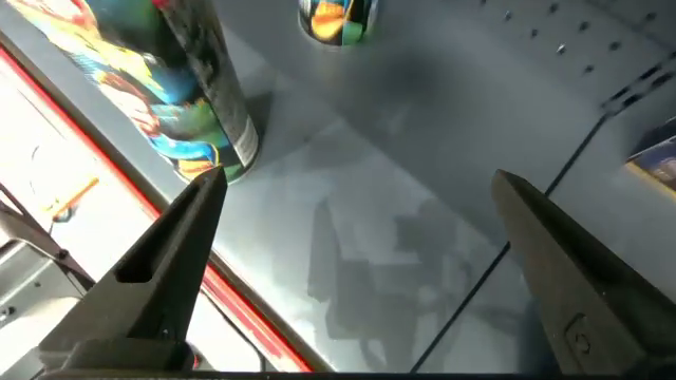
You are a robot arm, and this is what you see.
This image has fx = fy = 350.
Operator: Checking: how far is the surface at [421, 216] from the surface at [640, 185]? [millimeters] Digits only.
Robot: 178
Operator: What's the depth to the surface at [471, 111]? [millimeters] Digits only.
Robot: 284
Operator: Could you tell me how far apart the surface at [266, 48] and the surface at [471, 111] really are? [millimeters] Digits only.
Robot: 179
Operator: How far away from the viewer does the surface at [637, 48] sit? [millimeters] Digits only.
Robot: 257
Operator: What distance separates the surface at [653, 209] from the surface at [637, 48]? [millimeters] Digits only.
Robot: 122
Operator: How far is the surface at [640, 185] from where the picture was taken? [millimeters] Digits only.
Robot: 271
